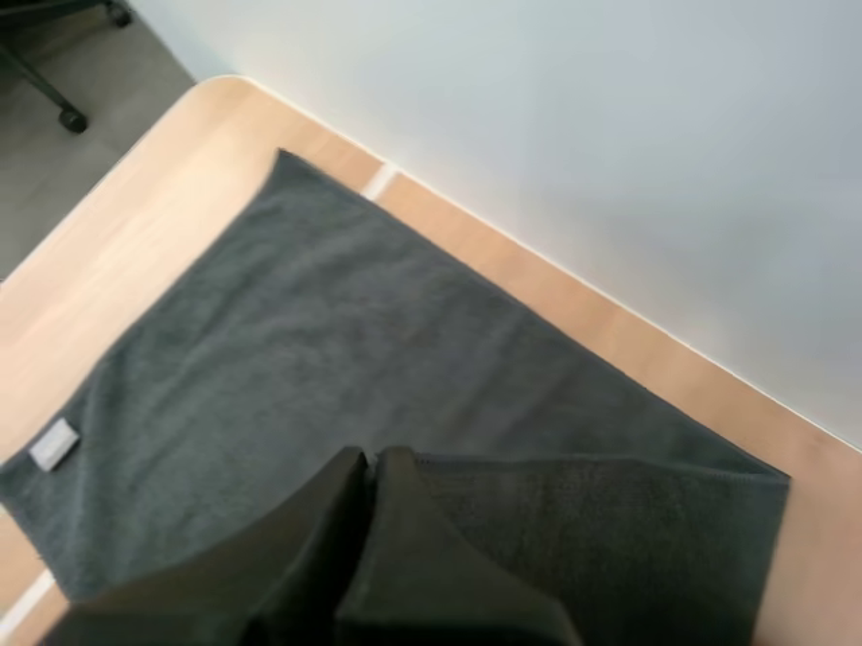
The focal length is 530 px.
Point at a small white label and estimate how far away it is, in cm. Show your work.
Location: (54, 442)
Edge pixels: (35, 463), (72, 427)
Apparent size = √((72 - 35)² + (463 - 427)²) = 52 px
True size ≈ 3.6 cm
Depth = focal length · true size / apparent size = 530 · 3.6 / 52 = 36.7 cm
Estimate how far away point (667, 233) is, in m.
0.236
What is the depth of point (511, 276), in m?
0.361
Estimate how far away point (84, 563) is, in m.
0.351
